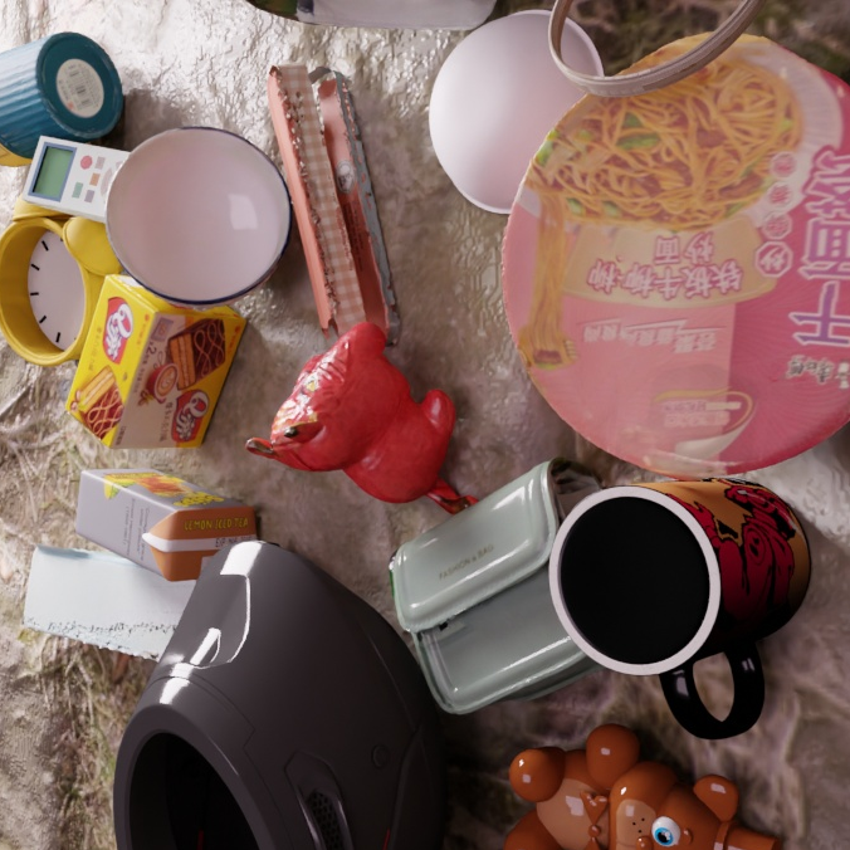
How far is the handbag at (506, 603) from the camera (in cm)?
61.3
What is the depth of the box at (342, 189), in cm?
71.7
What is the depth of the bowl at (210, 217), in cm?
75.8
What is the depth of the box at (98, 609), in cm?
86.5
